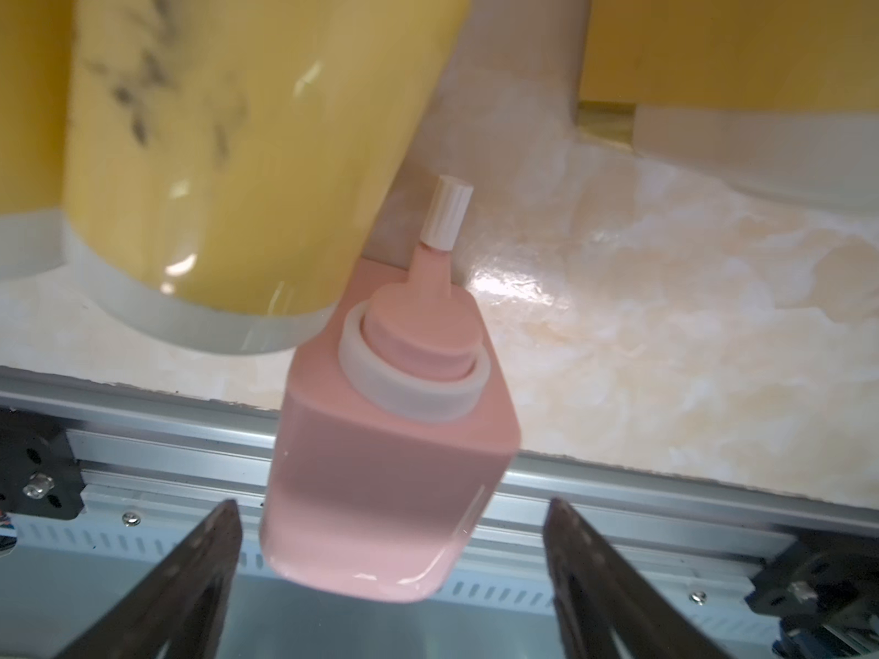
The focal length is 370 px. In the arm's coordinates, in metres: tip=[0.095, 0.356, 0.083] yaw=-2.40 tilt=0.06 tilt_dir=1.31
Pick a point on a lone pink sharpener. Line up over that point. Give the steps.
Lone pink sharpener: at (385, 456)
Where the gripper would land: (395, 526)
Error right in the picture ≈ -0.002 m
Error up in the picture ≈ 0.029 m
Picture right, in the arm's axes = (cos(yaw), sin(yaw)) = (cos(-2.40), sin(-2.40)) = (-0.737, -0.675)
Picture up, in the arm's axes = (-sin(yaw), cos(yaw)) = (0.675, -0.737)
Move = error right × picture right + error up × picture up = -0.002 × (-0.737, -0.675) + 0.029 × (0.675, -0.737) = (0.021, -0.020) m
New position = tip + move = (0.095, 0.356) + (0.021, -0.020) = (0.116, 0.336) m
Length of the move = √(0.021² + (-0.020)²) = 0.029 m
Lined up before the move (within 0.02 m)? 0.029 ≥ 0.02, so no
